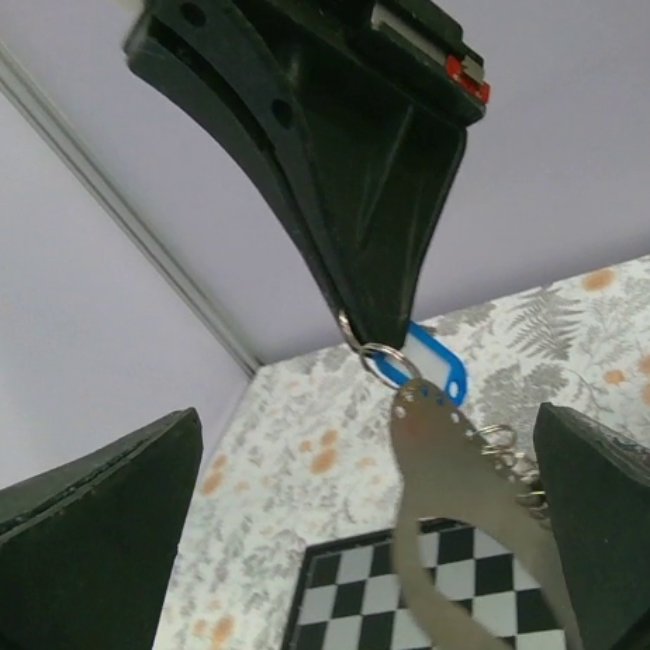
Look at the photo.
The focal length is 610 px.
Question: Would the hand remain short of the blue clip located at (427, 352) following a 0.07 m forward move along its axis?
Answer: No.

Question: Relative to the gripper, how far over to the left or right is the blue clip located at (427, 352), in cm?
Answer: 2.0 to the right

